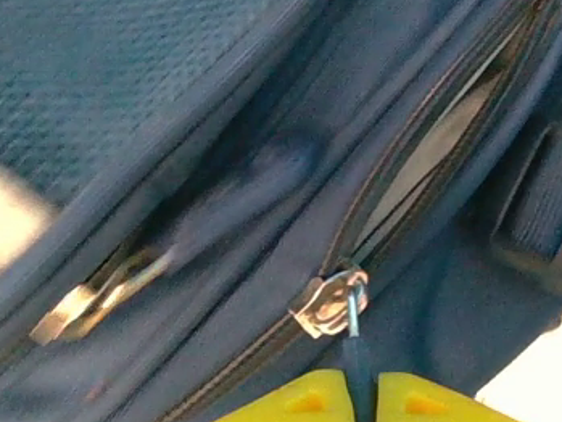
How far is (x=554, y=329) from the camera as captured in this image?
179 mm

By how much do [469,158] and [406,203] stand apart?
0.017 metres

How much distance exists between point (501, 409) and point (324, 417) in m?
0.124

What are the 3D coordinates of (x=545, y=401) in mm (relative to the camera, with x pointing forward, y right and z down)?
(179, 77, 56)

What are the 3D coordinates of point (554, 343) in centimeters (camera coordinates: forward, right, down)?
(18.0, 8.1, 4.0)

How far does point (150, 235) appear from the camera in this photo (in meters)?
0.129

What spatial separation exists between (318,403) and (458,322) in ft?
0.301

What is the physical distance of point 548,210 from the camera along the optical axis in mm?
138

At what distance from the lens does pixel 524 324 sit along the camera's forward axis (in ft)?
0.552

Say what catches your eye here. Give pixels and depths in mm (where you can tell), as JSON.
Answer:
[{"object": "silver zipper slider", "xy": [330, 302]}, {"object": "narrow slit", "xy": [450, 142], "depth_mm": 135}]

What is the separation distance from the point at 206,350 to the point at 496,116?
7.9cm

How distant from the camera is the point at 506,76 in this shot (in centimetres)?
13.1

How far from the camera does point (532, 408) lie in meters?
0.180

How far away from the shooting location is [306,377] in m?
0.091

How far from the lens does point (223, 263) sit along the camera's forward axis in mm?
131
